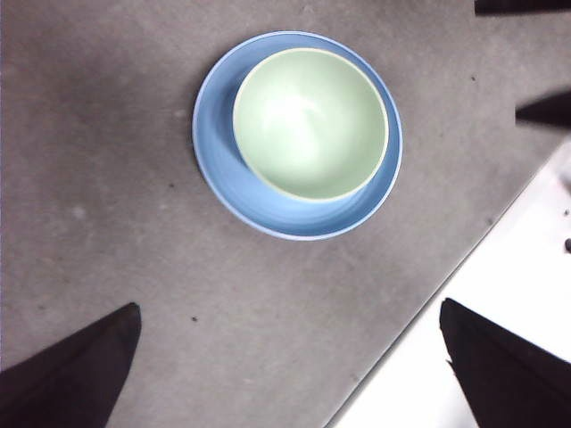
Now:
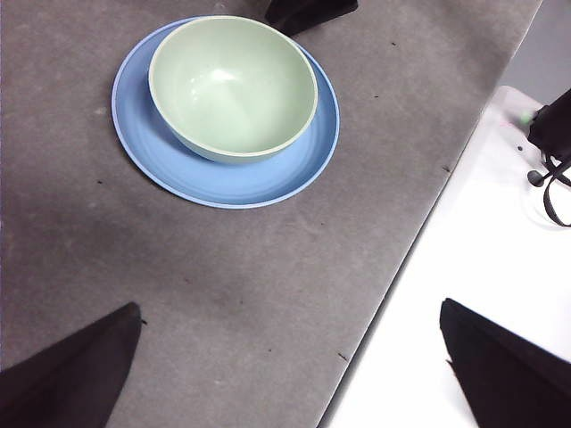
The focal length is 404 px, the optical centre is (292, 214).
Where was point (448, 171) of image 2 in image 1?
[490, 224]
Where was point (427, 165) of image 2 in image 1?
[472, 214]
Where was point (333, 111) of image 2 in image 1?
[396, 153]
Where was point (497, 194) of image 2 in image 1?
[529, 255]
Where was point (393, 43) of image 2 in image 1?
[473, 77]
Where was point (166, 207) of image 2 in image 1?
[226, 218]
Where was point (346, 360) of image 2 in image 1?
[356, 381]
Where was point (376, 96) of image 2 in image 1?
[442, 135]
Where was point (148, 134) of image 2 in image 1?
[221, 145]
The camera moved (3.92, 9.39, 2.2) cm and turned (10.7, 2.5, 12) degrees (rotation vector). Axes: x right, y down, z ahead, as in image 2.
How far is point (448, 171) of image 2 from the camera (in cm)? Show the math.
Same point in image 1: (490, 224)
Lens distortion: small
Without the rotation = (490, 224) rotated by (-10.7, -2.5, -12) degrees = (477, 259)
Disparity in y = 259 - 171 = 88 px
Pixels from centre = 259 - 214 = 45 px
Depth = (focal length * move down - pixels from centre * move ahead) / disparity = (404 * 9.39 - 45 * 2.2) / 88 = (3793.56 - 99) / 88 = 3694.56 / 88 = 42.0 cm
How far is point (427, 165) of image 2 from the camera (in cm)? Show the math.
Same point in image 1: (472, 214)
Lens distortion: small
Without the rotation = (472, 214) rotated by (-10.7, -2.5, -12) degrees = (457, 253)
Disparity in y = 253 - 165 = 88 px
Pixels from centre = 253 - 214 = 39 px
Depth = (focal length * move down - pixels from centre * move ahead) / disparity = (404 * 9.39 - 39 * 2.2) / 88 = (3793.56 - 85.8) / 88 = 3707.76 / 88 = 42.1 cm
